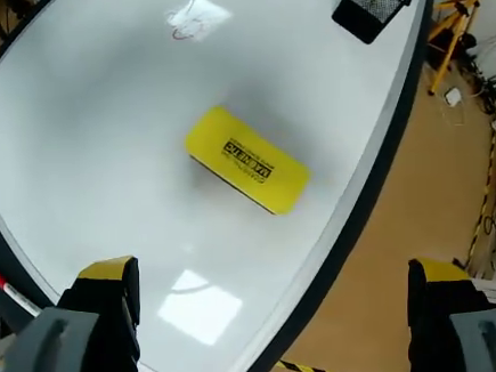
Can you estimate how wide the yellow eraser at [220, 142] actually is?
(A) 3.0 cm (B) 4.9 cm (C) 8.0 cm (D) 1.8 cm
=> B
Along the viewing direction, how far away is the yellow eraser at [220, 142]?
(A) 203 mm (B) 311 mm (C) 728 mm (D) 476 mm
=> A
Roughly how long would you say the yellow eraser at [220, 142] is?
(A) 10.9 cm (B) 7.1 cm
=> A
